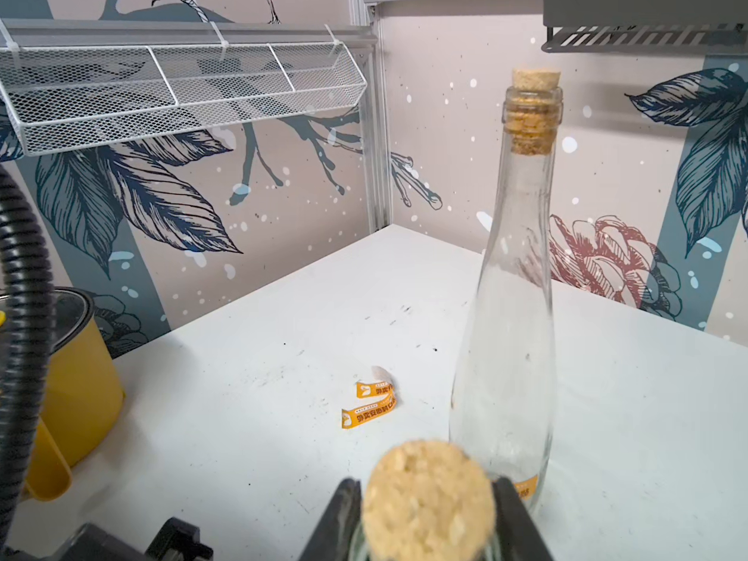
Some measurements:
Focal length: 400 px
Prompt: What's the length of the vector from the rough cork stopper at (533, 103) to the tall corked bottle at (501, 416) (centimeters)?
Response: approximately 17.2 centimeters

Prompt: What's the rough cork stopper at (533, 103)'s width (centimeters)?
Response: approximately 2.7 centimeters

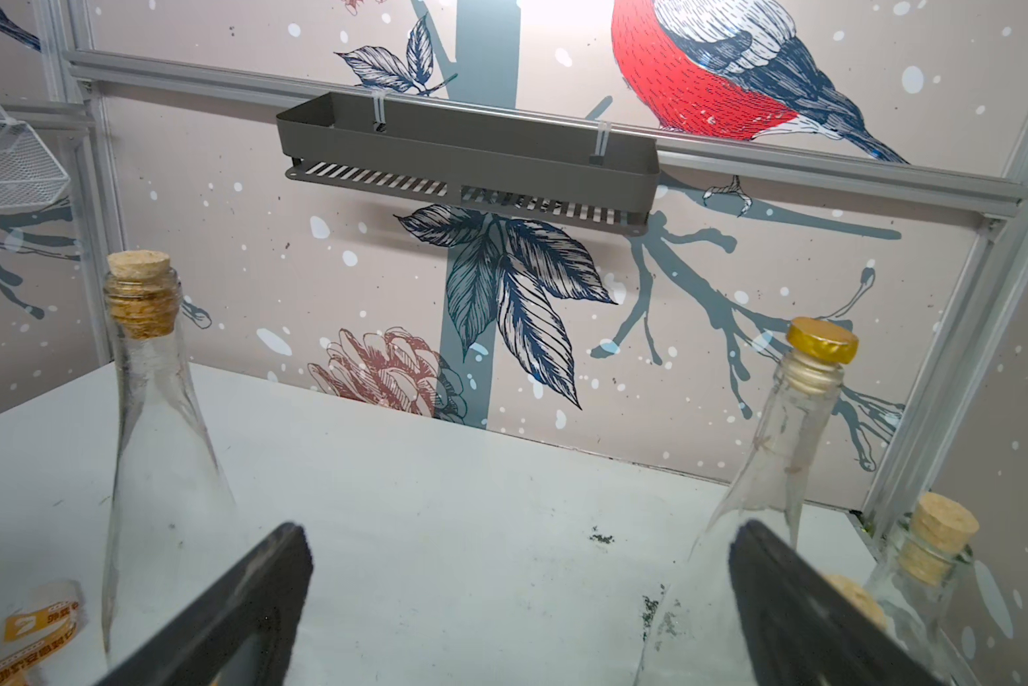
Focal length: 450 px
Prompt: What's the length of the vector from the tall corked bottle at (693, 648) to the rough cork stopper at (944, 524) (centimeters)?
Response: approximately 14.7 centimeters

